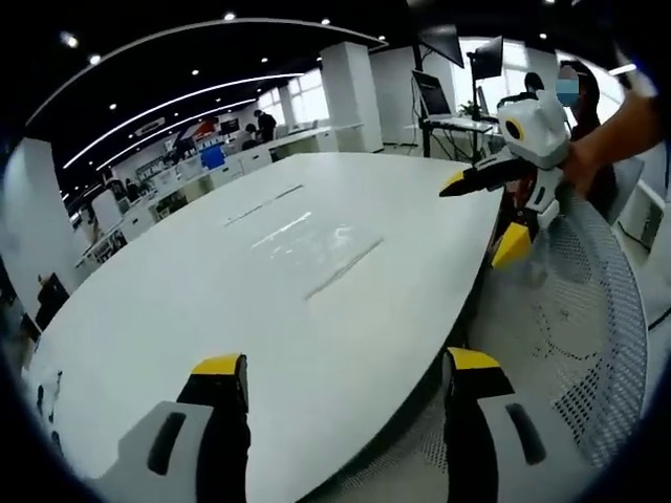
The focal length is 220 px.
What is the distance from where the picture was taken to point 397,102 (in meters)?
3.831

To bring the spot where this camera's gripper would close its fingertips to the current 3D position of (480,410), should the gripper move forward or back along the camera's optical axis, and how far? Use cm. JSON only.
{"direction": "back", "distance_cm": 7.2}

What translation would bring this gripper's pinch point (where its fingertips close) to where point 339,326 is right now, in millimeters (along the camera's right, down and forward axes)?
(0, 36, 128)

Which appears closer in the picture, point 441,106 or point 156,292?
point 156,292

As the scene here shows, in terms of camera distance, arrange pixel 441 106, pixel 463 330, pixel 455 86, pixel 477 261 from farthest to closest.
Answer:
pixel 455 86, pixel 441 106, pixel 477 261, pixel 463 330

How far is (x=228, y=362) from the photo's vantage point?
8.9cm

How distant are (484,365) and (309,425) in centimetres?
16.4

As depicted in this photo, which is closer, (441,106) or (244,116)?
(441,106)

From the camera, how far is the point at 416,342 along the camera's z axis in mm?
216

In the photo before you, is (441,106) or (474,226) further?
(441,106)

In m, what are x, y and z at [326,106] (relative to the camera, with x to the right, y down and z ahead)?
(-0.346, -3.362, 4.286)

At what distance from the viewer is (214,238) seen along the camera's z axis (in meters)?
0.516

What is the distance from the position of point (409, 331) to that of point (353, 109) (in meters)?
4.704

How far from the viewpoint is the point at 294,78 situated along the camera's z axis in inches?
176.71

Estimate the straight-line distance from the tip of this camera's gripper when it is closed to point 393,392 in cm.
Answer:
10.9

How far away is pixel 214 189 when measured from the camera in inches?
82.35

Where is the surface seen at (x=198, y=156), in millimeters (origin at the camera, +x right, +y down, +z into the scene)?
(-1648, -1111, 1994)

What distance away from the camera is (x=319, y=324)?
0.849 feet

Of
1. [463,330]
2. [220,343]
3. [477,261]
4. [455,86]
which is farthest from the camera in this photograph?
[455,86]

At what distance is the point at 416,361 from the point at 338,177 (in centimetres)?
65.2

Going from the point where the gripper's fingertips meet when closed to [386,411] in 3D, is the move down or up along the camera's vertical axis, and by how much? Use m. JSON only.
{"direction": "down", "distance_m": 0.093}

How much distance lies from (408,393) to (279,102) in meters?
7.090

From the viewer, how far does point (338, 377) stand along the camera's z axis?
198 mm

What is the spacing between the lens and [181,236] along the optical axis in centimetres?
58.9

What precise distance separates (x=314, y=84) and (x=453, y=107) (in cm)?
330.2

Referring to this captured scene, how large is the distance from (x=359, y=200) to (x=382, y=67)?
198.56 inches

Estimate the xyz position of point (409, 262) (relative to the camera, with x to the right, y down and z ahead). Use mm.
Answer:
(102, 14, 324)
